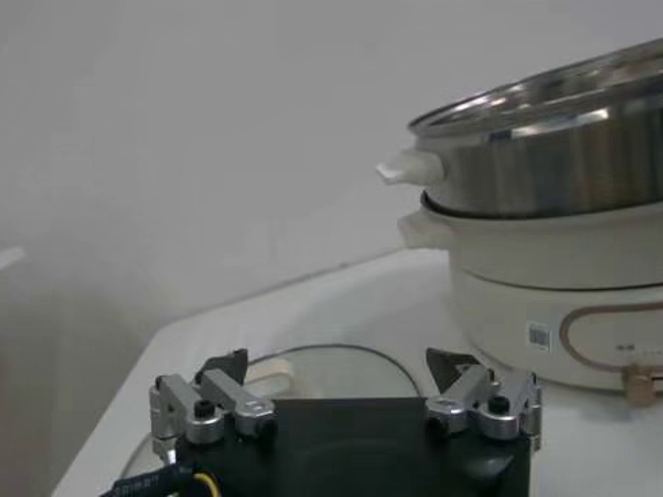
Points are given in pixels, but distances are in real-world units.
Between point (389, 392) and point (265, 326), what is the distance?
0.862 feet

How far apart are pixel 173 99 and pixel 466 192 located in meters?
0.50

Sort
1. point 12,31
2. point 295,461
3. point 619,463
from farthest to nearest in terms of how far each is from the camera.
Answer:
point 12,31 → point 619,463 → point 295,461

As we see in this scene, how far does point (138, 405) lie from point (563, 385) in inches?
17.99

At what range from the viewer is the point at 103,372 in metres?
0.77

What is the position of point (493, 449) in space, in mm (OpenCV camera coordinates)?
(51, 64, 142)

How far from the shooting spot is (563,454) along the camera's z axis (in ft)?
0.98

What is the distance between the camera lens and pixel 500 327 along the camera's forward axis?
368 mm

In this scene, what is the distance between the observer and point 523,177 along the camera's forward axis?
11.60 inches

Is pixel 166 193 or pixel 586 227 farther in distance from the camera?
pixel 166 193

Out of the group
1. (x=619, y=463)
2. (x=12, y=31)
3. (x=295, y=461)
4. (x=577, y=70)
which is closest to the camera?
(x=295, y=461)

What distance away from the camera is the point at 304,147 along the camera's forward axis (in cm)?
69.5

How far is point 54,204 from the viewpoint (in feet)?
2.25

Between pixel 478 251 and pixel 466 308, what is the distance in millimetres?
75

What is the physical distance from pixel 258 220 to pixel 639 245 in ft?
1.77

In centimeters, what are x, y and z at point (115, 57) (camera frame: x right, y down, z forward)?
(-31.7, -28.0, 63.6)

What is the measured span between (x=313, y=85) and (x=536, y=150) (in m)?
0.46

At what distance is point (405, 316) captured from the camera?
538mm

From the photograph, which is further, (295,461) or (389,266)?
(389,266)

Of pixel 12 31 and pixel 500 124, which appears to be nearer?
pixel 500 124

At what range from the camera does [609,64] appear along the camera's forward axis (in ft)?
1.54

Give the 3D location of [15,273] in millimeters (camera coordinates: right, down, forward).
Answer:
(-525, 41, 710)

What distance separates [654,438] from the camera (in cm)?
29.1
